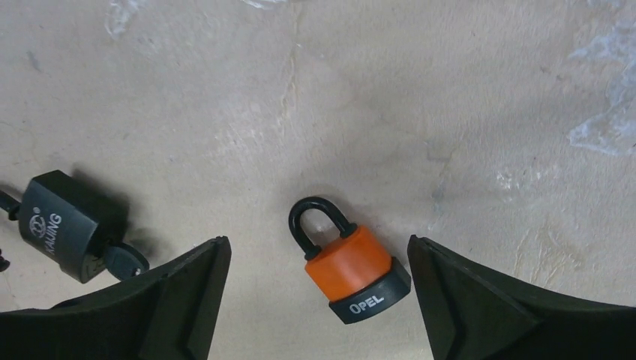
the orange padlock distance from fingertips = 0.04 m
